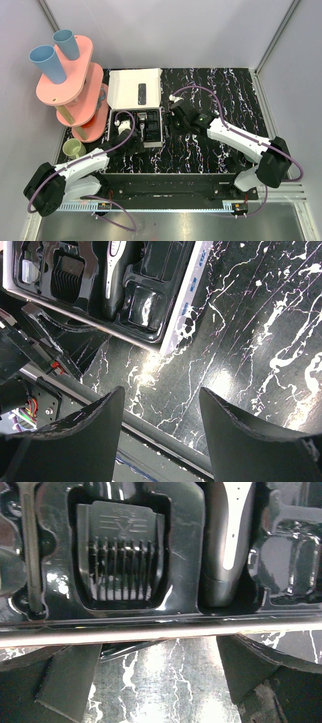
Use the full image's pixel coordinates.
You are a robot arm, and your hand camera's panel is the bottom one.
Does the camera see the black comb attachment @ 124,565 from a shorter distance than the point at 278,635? Yes.
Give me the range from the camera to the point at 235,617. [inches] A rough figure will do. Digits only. 5
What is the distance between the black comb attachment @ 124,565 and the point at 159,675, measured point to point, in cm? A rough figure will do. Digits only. 11
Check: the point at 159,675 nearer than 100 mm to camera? No.
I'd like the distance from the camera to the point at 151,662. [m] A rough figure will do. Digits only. 0.17
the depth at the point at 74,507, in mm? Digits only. 98
